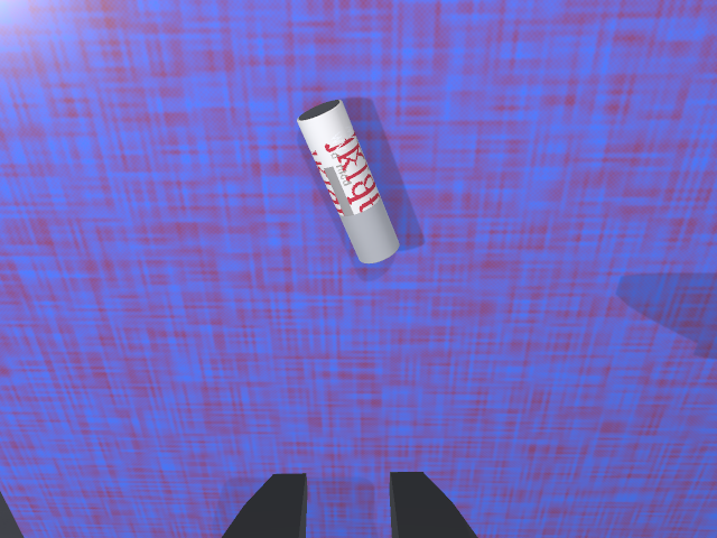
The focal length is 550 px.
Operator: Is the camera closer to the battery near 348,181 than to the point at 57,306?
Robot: yes
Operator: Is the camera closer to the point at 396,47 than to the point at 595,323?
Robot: yes
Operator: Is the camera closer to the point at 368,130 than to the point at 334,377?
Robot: yes
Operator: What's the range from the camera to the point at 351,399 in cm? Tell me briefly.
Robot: The point at 351,399 sits about 22.5 cm away.
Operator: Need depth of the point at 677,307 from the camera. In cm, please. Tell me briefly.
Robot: Roughly 19.9 cm.
